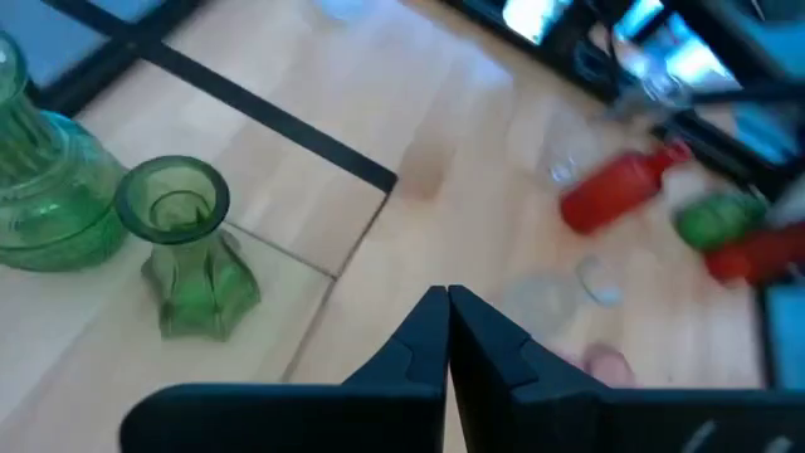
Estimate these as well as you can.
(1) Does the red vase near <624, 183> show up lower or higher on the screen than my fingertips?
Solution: higher
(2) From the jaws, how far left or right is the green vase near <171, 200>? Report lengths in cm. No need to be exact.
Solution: left by 10
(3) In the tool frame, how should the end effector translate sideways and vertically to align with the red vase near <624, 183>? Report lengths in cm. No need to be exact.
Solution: right by 20, down by 3
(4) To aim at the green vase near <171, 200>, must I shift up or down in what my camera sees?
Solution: up
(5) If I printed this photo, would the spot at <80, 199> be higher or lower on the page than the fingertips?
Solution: higher
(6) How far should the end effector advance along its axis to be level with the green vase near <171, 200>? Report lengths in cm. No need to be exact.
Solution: 6
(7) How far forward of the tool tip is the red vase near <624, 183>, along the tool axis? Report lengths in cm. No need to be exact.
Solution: 28
